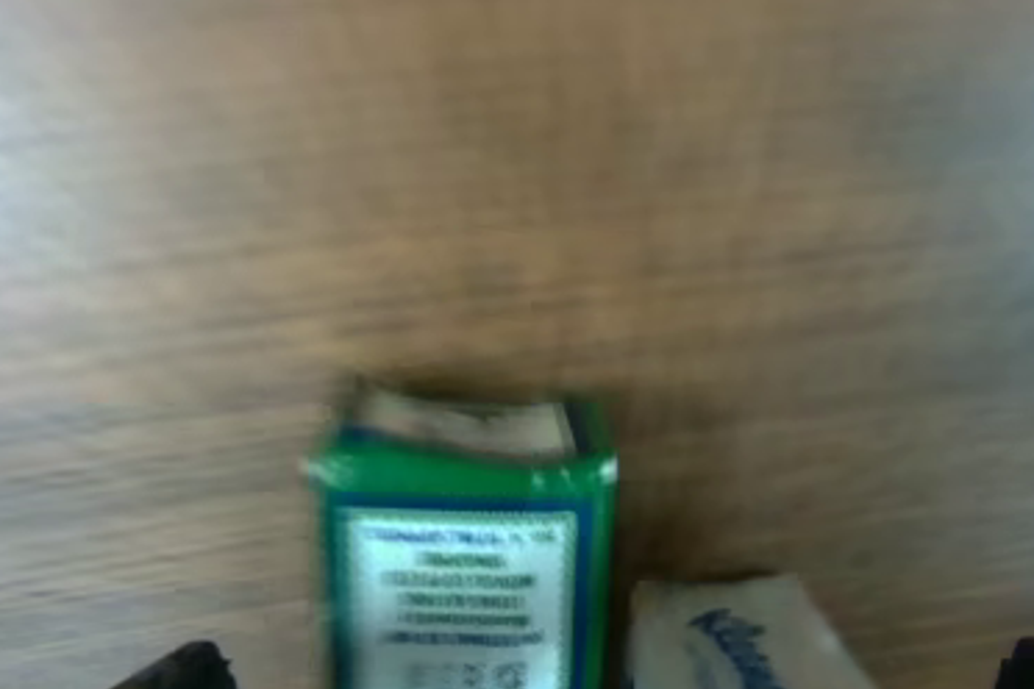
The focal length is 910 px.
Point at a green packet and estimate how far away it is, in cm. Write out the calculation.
Location: (462, 484)
Edges: (332, 627), (604, 627)
Span in pixels = 604 - 332 = 272 px
Real span ~ 2.9 cm
Distance from the camera = focal length * real span / span in pixels = 910 * 2.9 / 272 = 9.7 cm
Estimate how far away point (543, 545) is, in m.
0.094
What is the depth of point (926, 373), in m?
0.121
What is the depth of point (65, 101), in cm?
9.9
